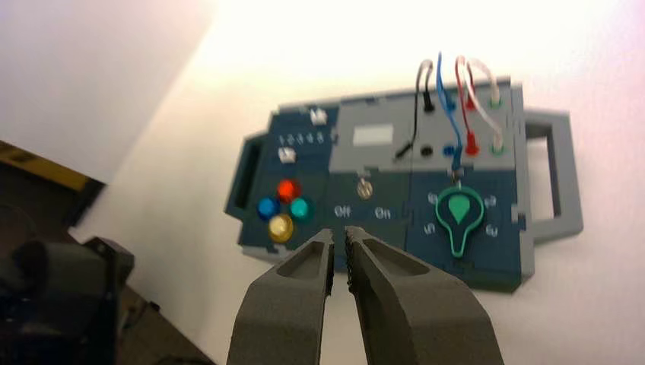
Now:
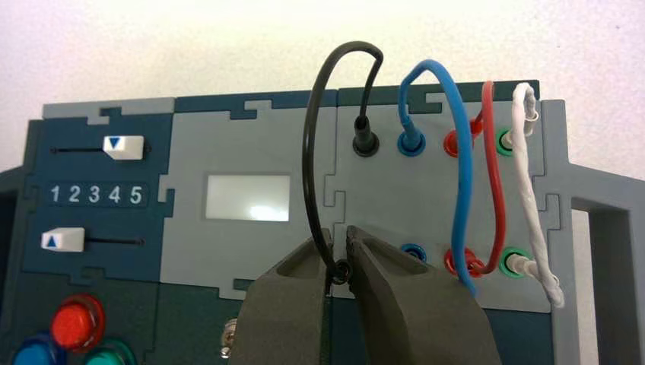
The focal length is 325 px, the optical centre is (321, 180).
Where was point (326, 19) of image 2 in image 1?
[413, 75]
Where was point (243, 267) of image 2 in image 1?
[369, 162]
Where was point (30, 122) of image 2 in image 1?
[273, 113]
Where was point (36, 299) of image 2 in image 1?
[269, 182]
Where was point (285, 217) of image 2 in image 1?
[390, 142]
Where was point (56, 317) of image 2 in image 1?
[279, 185]
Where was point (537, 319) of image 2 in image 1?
[508, 175]
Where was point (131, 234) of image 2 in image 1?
[317, 153]
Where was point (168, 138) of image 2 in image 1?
[337, 114]
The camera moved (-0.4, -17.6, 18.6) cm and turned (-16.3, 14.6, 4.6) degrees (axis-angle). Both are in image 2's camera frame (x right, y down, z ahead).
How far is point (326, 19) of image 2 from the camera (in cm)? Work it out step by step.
Match in image 1: (413, 75)
Lens distortion: small
Corrected for the turn = (413, 75) rotated by (16.3, -14.6, -4.6) degrees = (321, -39)
Parallax in y = -39 - 19 = -58 px
Pixels from centre = -39 - 180 = -219 px
Depth = (focal length * move down - pixels from centre * move ahead) / parallax = (325 * (-17.6) - (-219) * 18.6) / (-58) = (-5720 - (-4073.4)) / (-58) = -1646.6 / (-58) = 28.4 cm
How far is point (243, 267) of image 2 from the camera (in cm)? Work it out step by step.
Match in image 1: (369, 162)
Lens distortion: small
Corrected for the turn = (369, 162) rotated by (16.3, -14.6, -4.6) degrees = (280, 64)
Parallax in y = 64 - 267 = -203 px
Pixels from centre = 64 - 180 = -116 px
Depth = (focal length * move down - pixels from centre * move ahead) / parallax = (325 * (-17.6) - (-116) * 18.6) / (-203) = (-5720 - (-2157.6)) / (-203) = -3562.4 / (-203) = 17.5 cm
